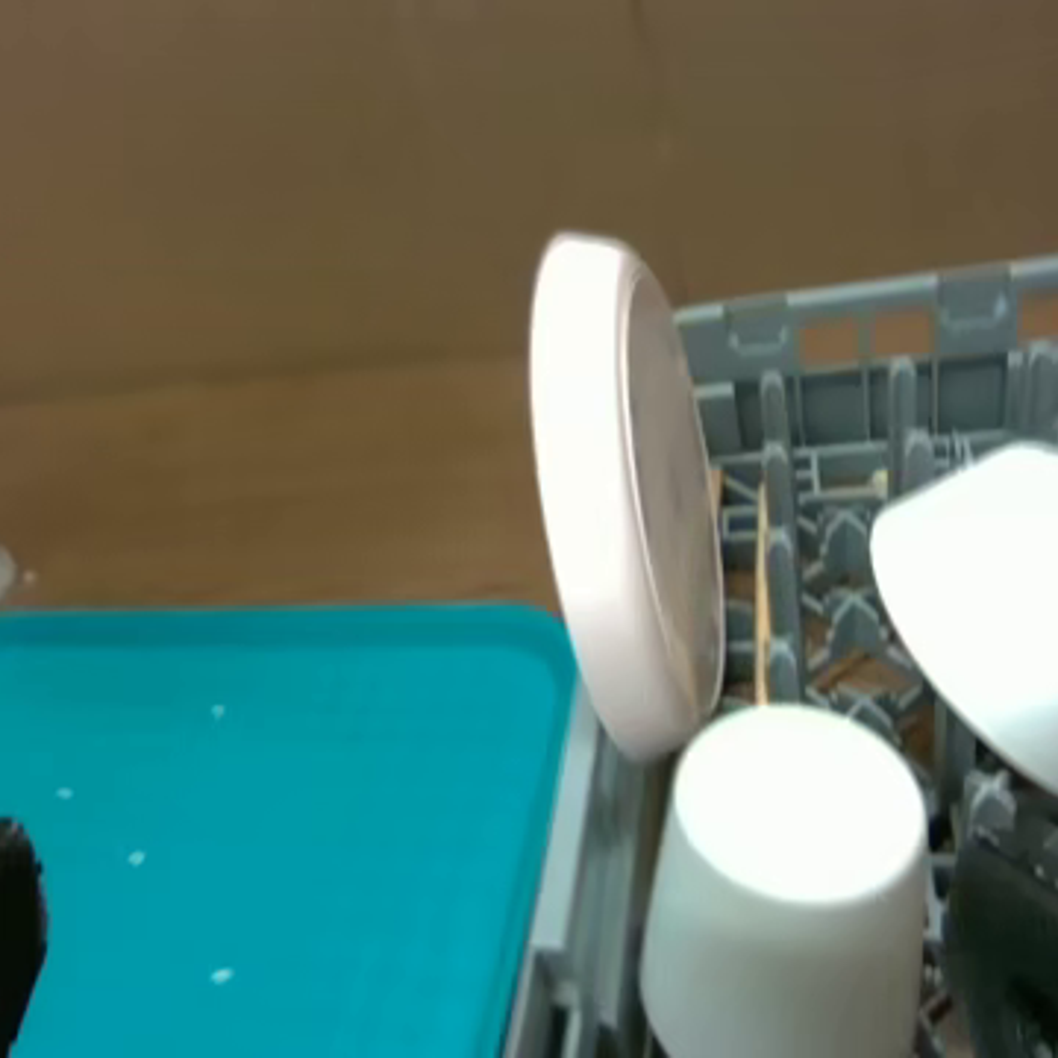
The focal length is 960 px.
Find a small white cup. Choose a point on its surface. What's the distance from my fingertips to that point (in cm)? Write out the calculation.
Where the fingertips would meet: at (489, 875), depth ≈ 9.5 cm
Small white cup: at (783, 938), depth ≈ 20.7 cm
Ahead = object depth - fingertip depth = 20.7 - 9.5 = 11.2 cm
Right of the fingertips ≈ 6.4 cm
Down from the fingertips ≈ 5.5 cm
Distance = √(ahead² + right² + down²) = √(11.2² + 6.4² + 5.5²) = 14.0 cm
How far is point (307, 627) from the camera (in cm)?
50.4
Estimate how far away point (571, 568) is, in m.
0.24
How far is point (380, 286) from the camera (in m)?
0.71
